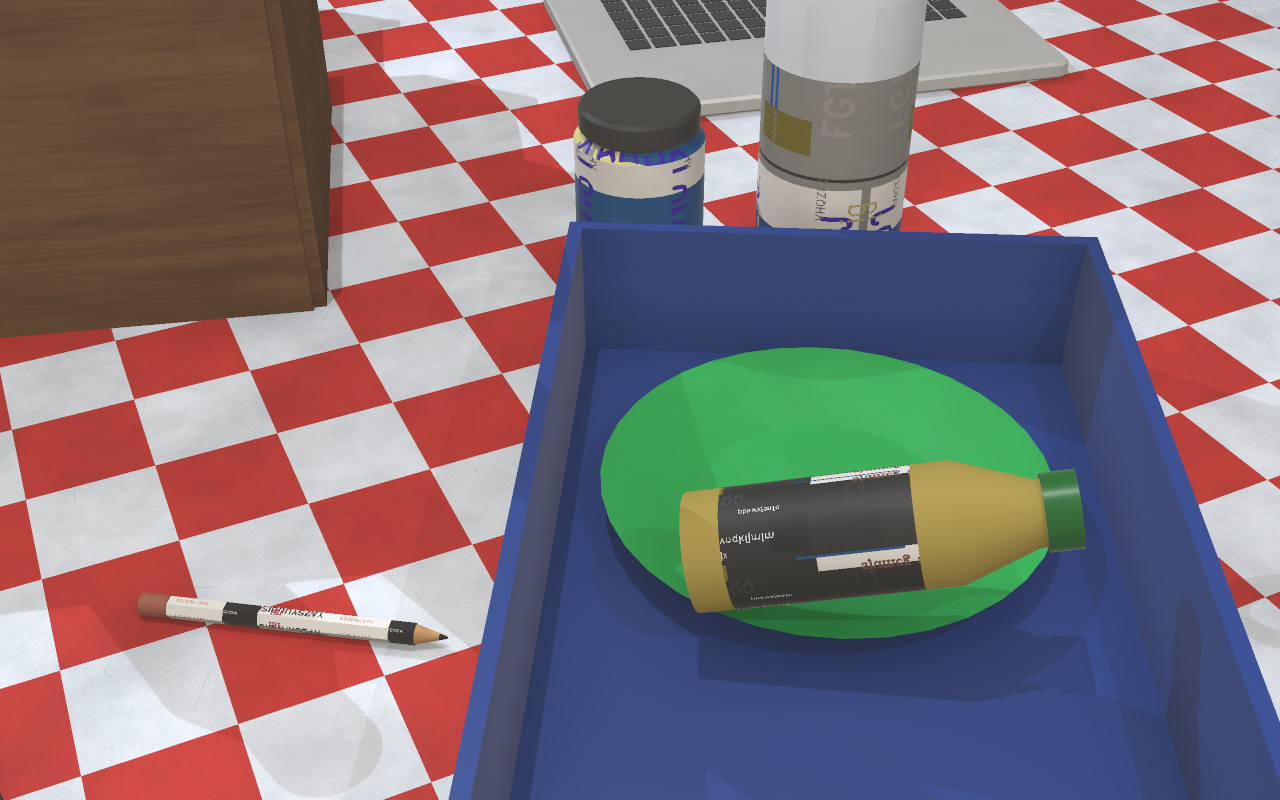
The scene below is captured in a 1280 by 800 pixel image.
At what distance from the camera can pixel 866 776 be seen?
0.536 meters

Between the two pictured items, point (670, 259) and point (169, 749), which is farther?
point (670, 259)

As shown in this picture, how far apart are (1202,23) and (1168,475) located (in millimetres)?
685

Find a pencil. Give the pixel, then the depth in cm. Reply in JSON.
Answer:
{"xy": [285, 619], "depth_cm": 59.5}

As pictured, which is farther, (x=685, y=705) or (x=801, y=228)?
(x=801, y=228)

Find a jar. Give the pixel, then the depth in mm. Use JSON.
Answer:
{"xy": [639, 153], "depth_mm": 748}

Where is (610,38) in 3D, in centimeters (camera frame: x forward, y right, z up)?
(107.2, -2.2, 26.7)

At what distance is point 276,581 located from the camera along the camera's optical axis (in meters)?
0.624

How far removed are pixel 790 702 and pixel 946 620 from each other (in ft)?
0.231

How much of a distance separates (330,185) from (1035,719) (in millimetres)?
561

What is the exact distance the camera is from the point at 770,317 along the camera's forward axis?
0.743 metres

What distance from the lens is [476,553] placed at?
638mm

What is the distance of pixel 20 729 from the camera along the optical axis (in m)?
0.559

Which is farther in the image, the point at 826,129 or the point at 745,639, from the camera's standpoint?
the point at 826,129

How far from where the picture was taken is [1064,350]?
743mm

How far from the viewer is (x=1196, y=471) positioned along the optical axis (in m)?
0.683

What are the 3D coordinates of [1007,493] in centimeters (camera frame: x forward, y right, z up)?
(53.3, 13.5, -3.4)

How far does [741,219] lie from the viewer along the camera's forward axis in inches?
34.56

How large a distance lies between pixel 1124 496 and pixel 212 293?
18.75 inches
